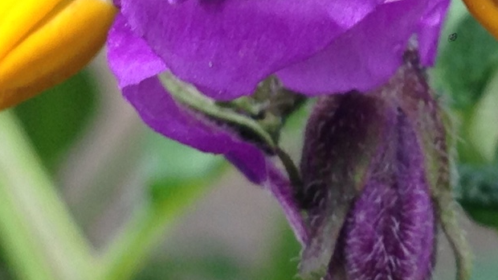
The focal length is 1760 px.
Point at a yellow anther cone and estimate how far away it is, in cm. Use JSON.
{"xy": [34, 29], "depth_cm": 7.5}
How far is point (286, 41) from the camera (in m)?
0.070
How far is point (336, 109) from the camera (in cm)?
7.6
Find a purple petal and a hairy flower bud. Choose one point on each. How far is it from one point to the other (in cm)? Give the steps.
Purple petal: at (291, 32), depth ≈ 7.0 cm
Hairy flower bud: at (377, 196), depth ≈ 7.4 cm
Gap in the image plane ≈ 0.8 cm
Depth gap = 7.4 - 7.0 = 0.4 cm
Straight-line distance = √(gap in the image plane² + depth gap²) = √(0.8² + 0.4²) = 0.9 cm
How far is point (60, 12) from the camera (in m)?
0.076
